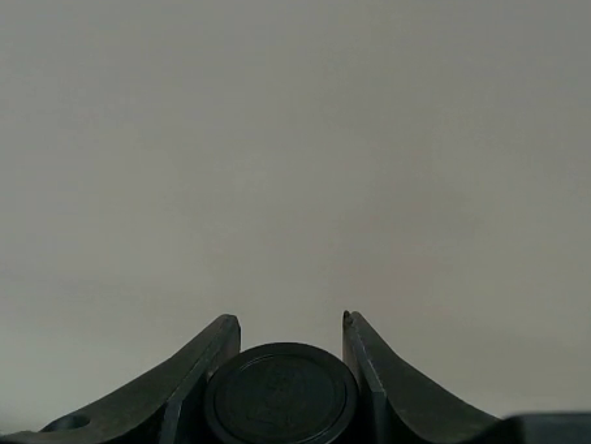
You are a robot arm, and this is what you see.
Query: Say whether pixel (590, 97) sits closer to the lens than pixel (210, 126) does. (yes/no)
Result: yes
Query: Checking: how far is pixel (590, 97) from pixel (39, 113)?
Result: around 38.7 cm
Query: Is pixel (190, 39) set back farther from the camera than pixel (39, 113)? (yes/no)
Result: no
